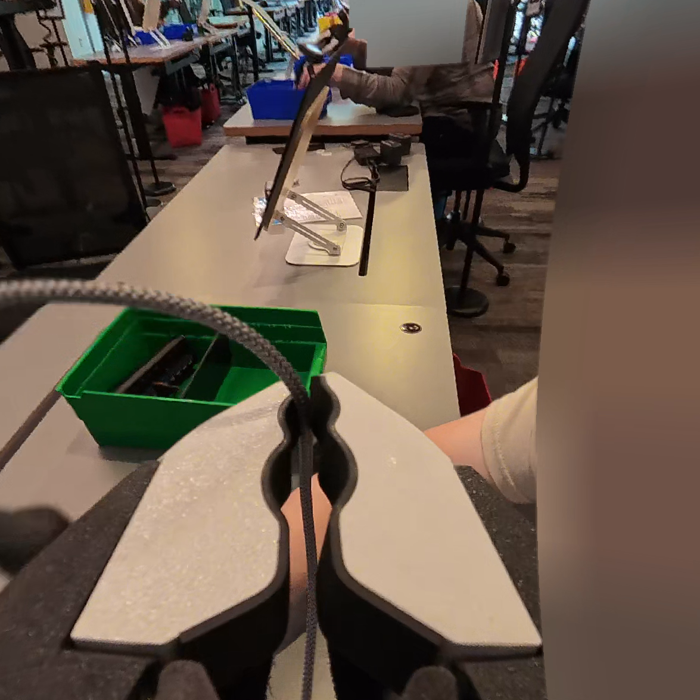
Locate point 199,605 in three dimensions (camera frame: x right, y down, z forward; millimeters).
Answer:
(-21, 36, 62)

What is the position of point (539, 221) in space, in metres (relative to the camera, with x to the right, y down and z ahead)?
(1.125, -0.736, 3.148)

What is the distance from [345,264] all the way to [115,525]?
3.461ft

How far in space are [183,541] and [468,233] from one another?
2.41 metres

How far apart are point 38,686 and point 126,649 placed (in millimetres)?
10

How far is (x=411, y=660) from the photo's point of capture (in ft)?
0.20

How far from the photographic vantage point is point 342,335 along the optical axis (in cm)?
82.6

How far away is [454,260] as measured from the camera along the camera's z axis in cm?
262.2

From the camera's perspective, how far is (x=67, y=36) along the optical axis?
477.3 cm

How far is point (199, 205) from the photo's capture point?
55.83 inches

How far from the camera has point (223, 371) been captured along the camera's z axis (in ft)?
2.30

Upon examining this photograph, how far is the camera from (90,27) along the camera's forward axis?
4922mm

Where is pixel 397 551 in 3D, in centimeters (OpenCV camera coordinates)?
(0.7, 3.3, 7.4)

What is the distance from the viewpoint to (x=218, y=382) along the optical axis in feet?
2.25

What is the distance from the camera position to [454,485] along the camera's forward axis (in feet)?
0.29
